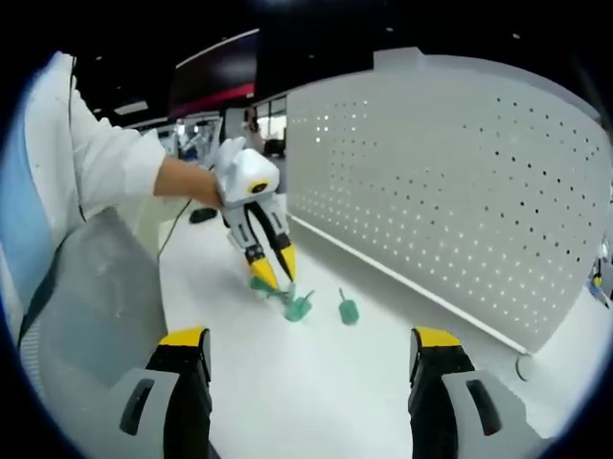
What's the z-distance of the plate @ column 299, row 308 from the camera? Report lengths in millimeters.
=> Depth: 280 millimeters.
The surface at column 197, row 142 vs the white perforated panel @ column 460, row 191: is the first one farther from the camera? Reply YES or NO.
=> YES
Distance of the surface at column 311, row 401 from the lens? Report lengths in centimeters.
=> It's 16.1 centimeters away.
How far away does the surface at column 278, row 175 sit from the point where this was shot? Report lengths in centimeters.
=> The surface at column 278, row 175 sits about 24.4 centimeters away.
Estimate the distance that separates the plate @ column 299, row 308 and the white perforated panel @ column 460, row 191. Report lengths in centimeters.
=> Just about 28.7 centimeters.
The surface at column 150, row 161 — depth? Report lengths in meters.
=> 0.224 meters from the camera.
